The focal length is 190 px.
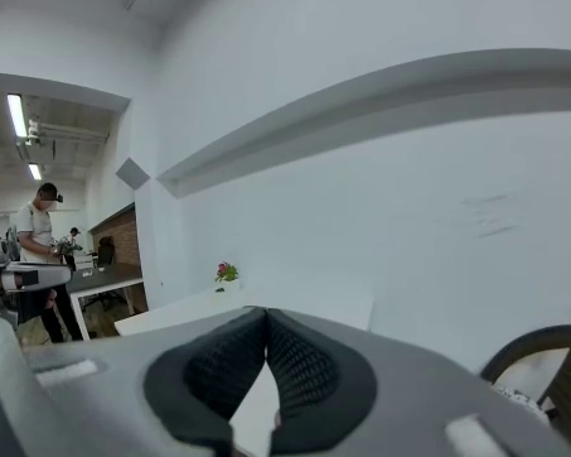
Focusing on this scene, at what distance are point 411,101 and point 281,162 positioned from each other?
57.5cm

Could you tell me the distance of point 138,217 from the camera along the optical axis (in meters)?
1.285

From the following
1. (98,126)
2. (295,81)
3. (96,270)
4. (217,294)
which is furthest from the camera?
(98,126)

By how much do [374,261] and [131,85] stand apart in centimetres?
198.7

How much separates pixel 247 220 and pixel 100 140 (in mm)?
3639

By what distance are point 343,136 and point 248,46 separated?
0.620 metres

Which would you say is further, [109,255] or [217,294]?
[109,255]

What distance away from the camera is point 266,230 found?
88.9 centimetres

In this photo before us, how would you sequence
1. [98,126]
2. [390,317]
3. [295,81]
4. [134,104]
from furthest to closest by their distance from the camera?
[98,126], [134,104], [390,317], [295,81]

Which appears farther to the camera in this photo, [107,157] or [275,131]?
[107,157]

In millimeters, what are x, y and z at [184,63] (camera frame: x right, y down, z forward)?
(-663, -1107, 909)

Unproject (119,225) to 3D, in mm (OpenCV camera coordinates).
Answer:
(-2486, -8, 2257)

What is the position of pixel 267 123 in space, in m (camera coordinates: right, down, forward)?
(-0.068, -0.432, 0.711)

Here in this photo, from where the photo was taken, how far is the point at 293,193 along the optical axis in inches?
31.78

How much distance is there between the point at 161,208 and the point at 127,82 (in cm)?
108.7

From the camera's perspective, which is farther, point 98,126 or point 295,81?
point 98,126

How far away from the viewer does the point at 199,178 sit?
3.672ft

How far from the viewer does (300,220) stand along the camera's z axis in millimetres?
799

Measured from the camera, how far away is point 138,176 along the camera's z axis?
44.26 inches

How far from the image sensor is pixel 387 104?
58.2 centimetres

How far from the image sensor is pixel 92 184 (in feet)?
10.032

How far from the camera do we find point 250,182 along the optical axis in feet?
3.005

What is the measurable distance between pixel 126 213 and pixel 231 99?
228.9 cm
